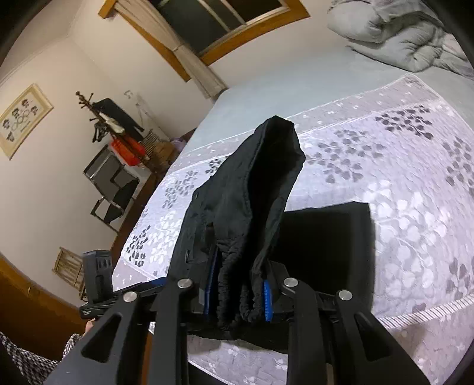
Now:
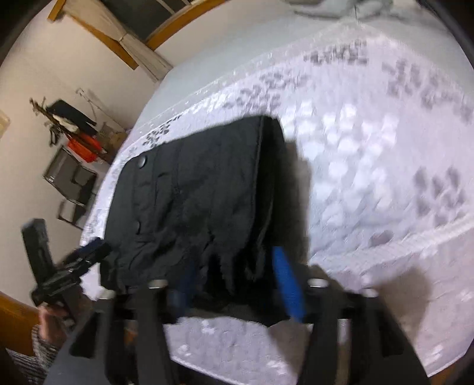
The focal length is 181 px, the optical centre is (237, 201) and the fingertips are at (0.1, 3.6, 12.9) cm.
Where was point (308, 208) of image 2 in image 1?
[378, 281]
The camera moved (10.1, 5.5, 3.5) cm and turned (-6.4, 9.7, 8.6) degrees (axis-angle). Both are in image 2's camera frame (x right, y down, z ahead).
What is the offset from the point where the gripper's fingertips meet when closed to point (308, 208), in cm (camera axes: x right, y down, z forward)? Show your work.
Match in image 1: (378, 281)
Lens distortion: too large to triangulate
Depth ≈ 18.1 cm
Right of the camera ≈ 7.5 cm
Down from the camera ≈ 0.7 cm
Offset = (right, down, depth) - fingertips = (7.5, 0.7, 18.1) - (0.1, 3.6, 12.9) = (7.4, -2.9, 5.2) cm
Between the fingers? no
